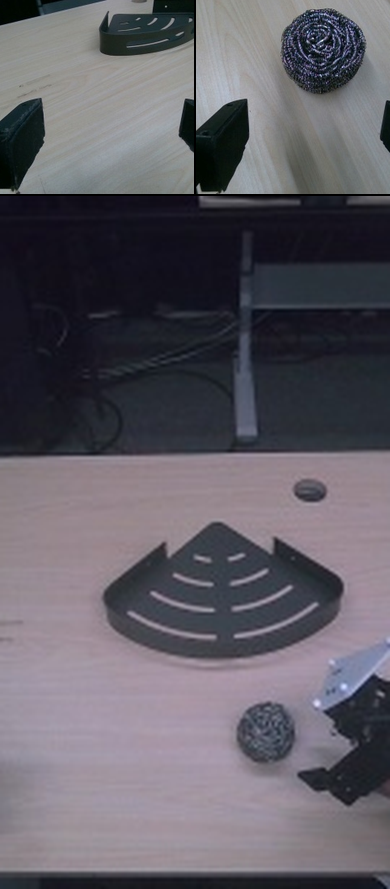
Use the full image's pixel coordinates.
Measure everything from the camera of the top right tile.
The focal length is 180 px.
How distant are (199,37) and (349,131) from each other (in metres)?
0.16

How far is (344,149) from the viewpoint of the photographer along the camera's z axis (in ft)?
0.46

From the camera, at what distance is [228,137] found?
0.07 m

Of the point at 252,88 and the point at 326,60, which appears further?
the point at 252,88

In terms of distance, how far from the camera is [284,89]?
0.505 ft

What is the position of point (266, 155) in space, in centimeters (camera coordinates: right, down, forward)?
(-2.0, 4.5, 14.2)

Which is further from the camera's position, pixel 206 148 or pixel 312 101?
pixel 312 101

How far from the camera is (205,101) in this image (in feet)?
0.51

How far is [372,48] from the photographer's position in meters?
0.16

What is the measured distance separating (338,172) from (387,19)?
139 mm

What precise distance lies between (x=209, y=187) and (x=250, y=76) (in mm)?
105

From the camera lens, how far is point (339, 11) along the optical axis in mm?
169

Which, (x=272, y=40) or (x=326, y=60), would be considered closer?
(x=326, y=60)

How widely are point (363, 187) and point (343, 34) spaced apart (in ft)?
0.36

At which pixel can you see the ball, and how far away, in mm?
[323, 50], 118 mm

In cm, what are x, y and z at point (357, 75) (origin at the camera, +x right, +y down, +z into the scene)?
(5.4, -1.8, 15.3)

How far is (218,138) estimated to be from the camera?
66 mm

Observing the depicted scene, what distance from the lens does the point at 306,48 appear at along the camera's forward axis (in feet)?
0.39
